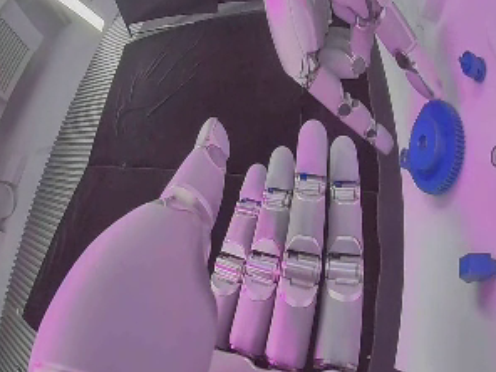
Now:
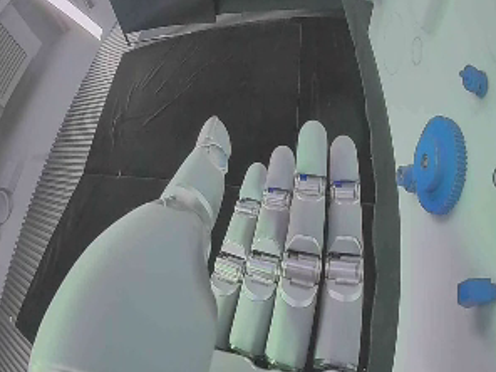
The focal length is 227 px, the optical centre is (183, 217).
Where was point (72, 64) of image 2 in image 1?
[75, 56]
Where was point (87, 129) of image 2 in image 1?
[91, 121]
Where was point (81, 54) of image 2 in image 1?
[83, 46]
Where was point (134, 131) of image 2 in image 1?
[138, 122]
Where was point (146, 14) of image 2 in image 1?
[148, 5]
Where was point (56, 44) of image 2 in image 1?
[57, 37]
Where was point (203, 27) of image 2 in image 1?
[206, 17]
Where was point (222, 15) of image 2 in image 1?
[224, 4]
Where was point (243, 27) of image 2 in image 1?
[246, 16]
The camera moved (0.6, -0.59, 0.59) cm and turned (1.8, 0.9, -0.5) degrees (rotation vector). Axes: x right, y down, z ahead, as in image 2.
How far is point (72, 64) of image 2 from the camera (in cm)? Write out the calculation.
Same point in image 1: (75, 56)
Lens distortion: too large to triangulate
Depth ~ 182.8 cm
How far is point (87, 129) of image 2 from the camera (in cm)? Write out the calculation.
Same point in image 1: (91, 121)
Lens distortion: too large to triangulate
Depth ~ 131.9 cm
